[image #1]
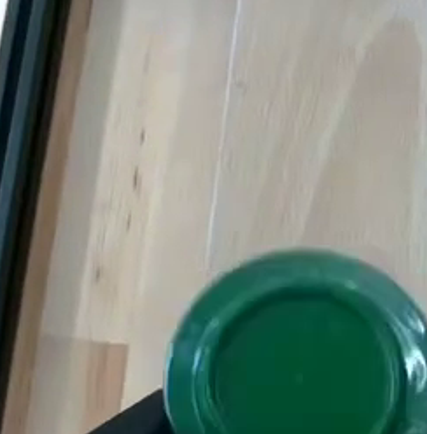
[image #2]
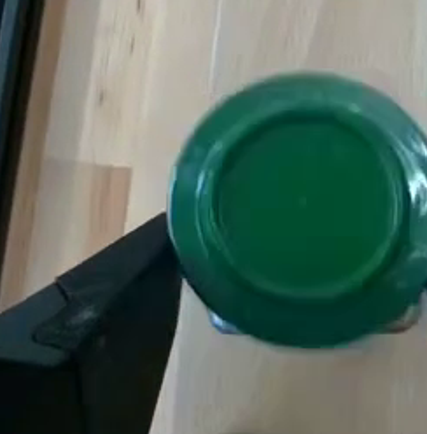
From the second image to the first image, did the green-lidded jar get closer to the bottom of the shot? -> Yes
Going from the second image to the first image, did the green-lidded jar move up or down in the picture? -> Down
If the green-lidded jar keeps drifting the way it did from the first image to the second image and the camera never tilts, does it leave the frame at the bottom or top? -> Top
